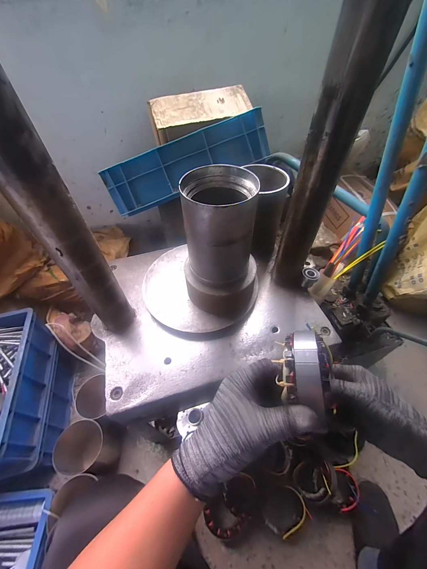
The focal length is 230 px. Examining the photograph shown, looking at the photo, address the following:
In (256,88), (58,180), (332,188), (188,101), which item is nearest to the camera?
(58,180)

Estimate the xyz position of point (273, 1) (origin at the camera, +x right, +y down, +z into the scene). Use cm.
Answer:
(16.6, -79.1, 65.0)

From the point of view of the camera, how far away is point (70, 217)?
30.1cm

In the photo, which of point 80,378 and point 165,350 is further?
point 80,378

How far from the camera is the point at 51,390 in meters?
0.739

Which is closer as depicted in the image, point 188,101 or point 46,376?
point 188,101

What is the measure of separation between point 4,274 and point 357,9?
1.056 m

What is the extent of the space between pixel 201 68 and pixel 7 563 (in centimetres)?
138.4

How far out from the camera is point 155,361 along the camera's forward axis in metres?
0.453

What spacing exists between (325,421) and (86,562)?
264 millimetres

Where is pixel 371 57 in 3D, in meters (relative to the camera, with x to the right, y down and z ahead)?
(0.172, -0.247, 0.253)

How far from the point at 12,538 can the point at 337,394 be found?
2.785ft

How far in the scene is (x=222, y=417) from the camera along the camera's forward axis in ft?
0.812

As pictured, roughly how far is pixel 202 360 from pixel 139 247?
0.750 meters

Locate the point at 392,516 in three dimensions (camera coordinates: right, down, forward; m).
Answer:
(0.476, 0.615, 0.618)

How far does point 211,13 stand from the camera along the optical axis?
24.47 inches

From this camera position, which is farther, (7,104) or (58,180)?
(58,180)

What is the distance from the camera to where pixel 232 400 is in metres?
0.254

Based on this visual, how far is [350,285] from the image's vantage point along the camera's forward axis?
611 millimetres

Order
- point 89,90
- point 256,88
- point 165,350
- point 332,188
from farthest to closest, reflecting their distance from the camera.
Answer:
point 256,88
point 89,90
point 165,350
point 332,188

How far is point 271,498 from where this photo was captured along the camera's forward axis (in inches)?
24.01

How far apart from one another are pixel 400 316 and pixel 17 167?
1345 mm

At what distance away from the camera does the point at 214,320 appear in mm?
482
